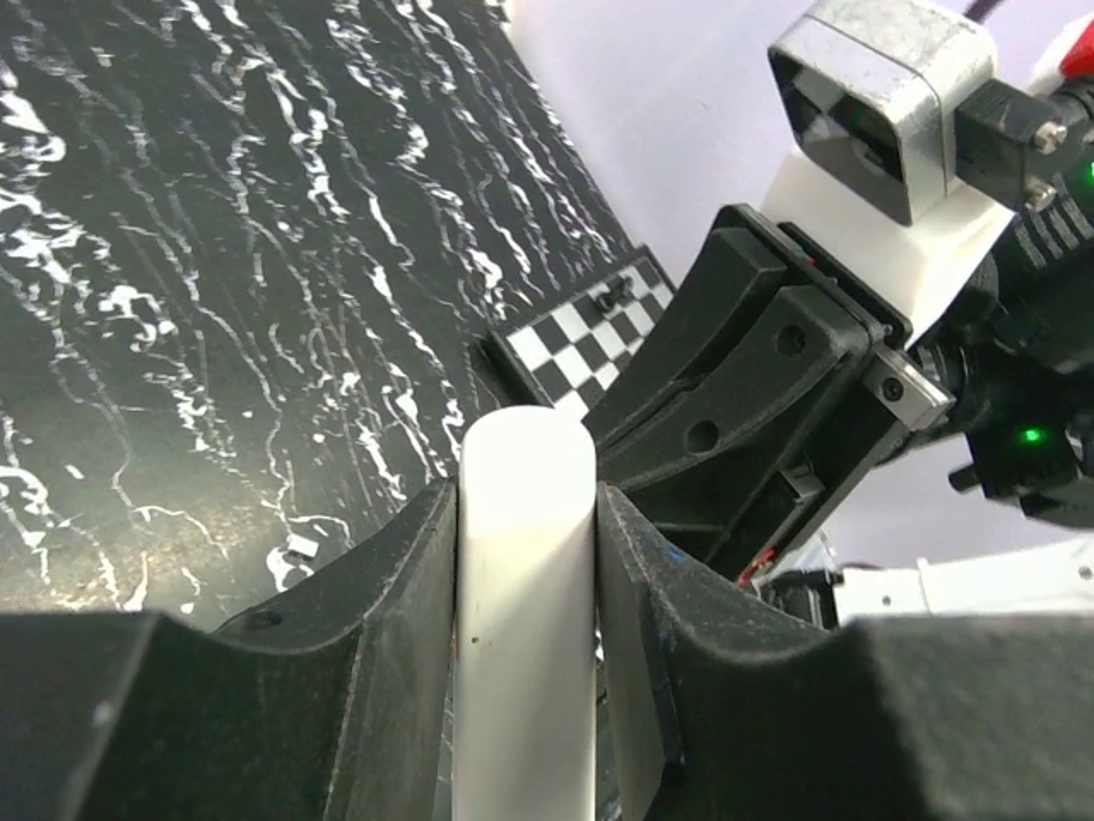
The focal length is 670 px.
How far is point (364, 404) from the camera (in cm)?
49.4
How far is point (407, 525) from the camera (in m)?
0.112
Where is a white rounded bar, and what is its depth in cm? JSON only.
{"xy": [525, 674], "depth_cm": 12.6}
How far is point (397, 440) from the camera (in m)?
0.500
